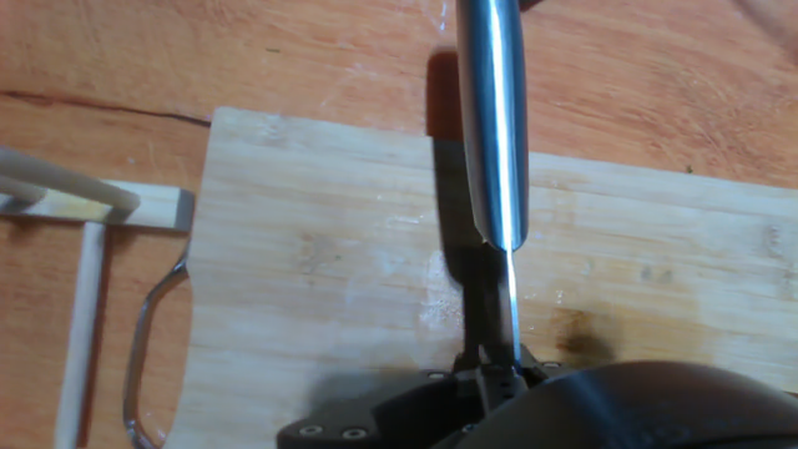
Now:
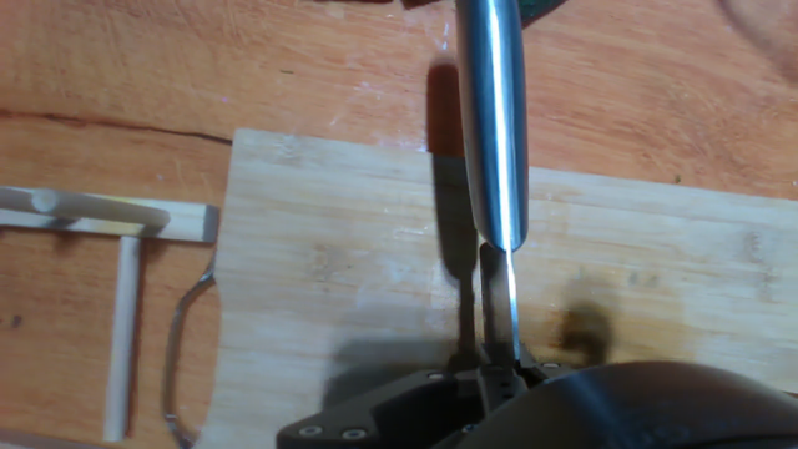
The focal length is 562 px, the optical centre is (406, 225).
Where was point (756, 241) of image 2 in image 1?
[774, 234]
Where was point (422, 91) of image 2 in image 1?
[420, 74]
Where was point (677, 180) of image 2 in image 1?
[689, 170]
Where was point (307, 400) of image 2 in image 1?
[287, 406]
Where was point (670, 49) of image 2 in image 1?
[678, 35]
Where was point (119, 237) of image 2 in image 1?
[82, 223]
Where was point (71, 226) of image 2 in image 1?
[29, 209]
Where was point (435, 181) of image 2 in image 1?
[432, 166]
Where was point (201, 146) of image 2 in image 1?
[177, 128]
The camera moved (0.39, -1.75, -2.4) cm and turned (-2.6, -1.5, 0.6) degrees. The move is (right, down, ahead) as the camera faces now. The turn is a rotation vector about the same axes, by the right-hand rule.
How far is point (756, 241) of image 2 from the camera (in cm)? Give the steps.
Match in image 1: (774, 234)
Lens distortion: small
Corrected for the turn = (774, 234) rotated by (2.6, 1.5, -0.6) degrees = (796, 204)
Parallax in x = 796 - 756 = 40 px
Pixels from centre = 796 - 406 = 390 px
Depth = (focal length · move right - pixels from centre · move ahead) / parallax = (562 · 0.39 - 390 · (-2.4)) / 40 = (219.18 - (-936)) / 40 = 1155.18 / 40 = 28.9 cm
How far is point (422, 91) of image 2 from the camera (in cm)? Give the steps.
Match in image 1: (420, 74)
Lens distortion: small
Corrected for the turn = (420, 74) rotated by (2.6, 1.5, -0.6) degrees = (433, 46)
Parallax in y = 46 - 91 = -45 px
Pixels from centre = 46 - 225 = -179 px
Depth = (focal length · move down - pixels from centre · move ahead) / parallax = (562 · (-1.75) - (-179) · (-2.4)) / (-45) = (-983.5 - 429.6) / (-45) = -1413.1 / (-45) = 31.4 cm
